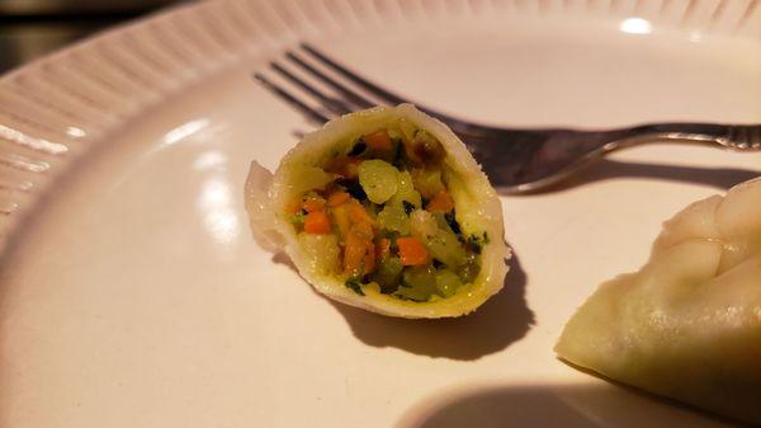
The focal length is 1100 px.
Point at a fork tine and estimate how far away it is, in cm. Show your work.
Position in the image: (395, 97)
Opposite edges: (301, 46), (483, 135)
Size in the image = √((483 − 301)² + (135 − 46)²) = 203 px
Physical size ≈ 4.3 cm
Depth = focal length × physical size ÷ size in the image = 1100 × 4.3 ÷ 203 = 23.3 cm
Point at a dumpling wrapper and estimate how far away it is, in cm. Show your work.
Position in the image: (306, 175)
Opposite edges: (250, 175), (506, 247)
Size in the image = √((506 − 250)² + (247 − 175)²) = 266 px
Physical size ≈ 4.6 cm
Depth = focal length × physical size ÷ size in the image = 1100 × 4.6 ÷ 266 = 19.0 cm
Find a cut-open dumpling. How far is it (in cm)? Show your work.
Position in the image: (383, 216)
Opposite edges: (251, 168), (505, 257)
Size in the image = √((505 − 251)² + (257 − 168)²) = 269 px
Physical size ≈ 4.7 cm
Depth = focal length × physical size ÷ size in the image = 1100 × 4.7 ÷ 269 = 19.2 cm
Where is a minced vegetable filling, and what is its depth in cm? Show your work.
Position in the image: (390, 219)
Opposite edges: (329, 160), (458, 287)
Size in the image = √((458 − 329)² + (287 − 160)²) = 181 px
Physical size ≈ 3.1 cm
Depth = focal length × physical size ÷ size in the image = 1100 × 3.1 ÷ 181 = 18.8 cm
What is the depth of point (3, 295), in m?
0.199
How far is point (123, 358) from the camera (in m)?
0.192
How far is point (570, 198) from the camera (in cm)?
21.8
